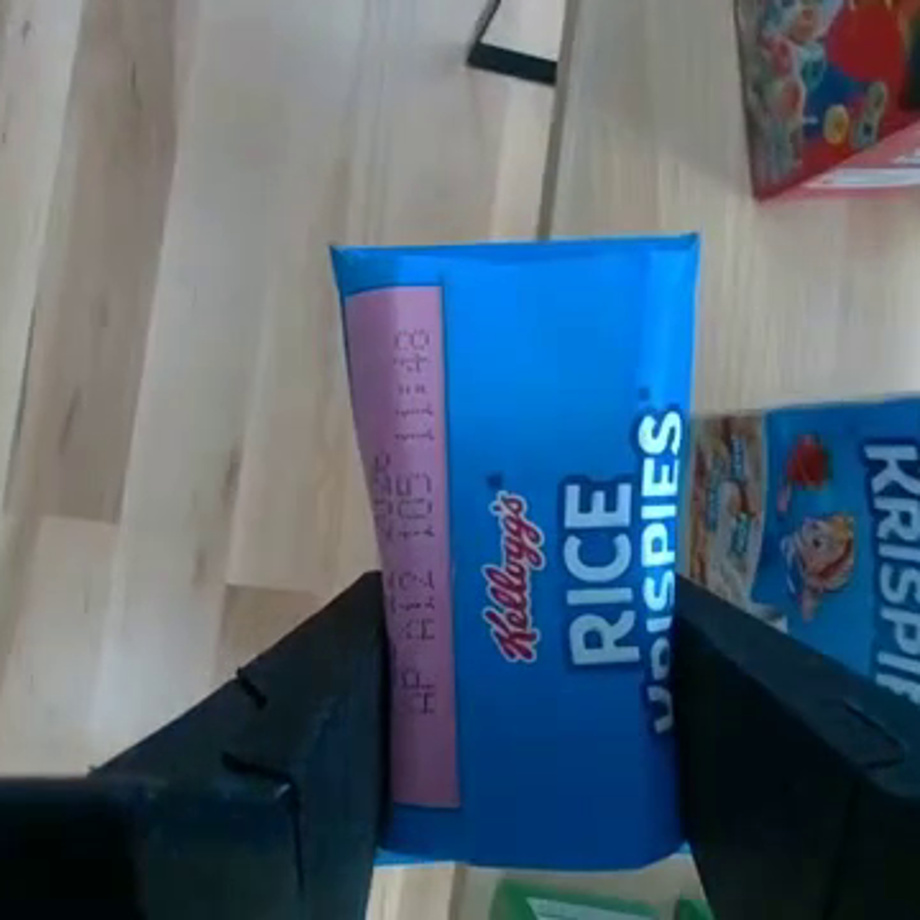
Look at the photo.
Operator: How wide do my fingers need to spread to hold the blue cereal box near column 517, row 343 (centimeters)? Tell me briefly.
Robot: About 3 centimeters.
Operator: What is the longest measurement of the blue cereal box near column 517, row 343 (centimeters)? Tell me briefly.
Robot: Probably 7 centimeters.
